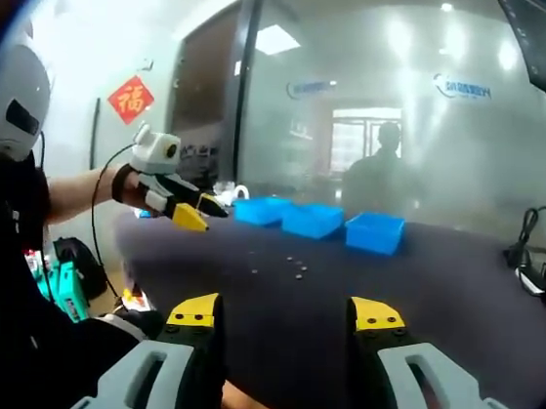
How much further away from here is the bins near (311, 221) than the spot at (196, 265) in cm? Number only. 15.3
Distance, the bins near (311, 221) to the hardware near (302, 267) in cm? Number only. 16.4
Please determine whether the hardware near (302, 267) is closer to the camera than the spot at (166, 207). Write 1 for yes and 0 for no. 0
For this image, determine the depth of the spot at (124, 100). Answer in cm. Number only. 122.1
Find the distance between the spot at (335, 97) and the camera. Answer in cm. Number only. 72.9
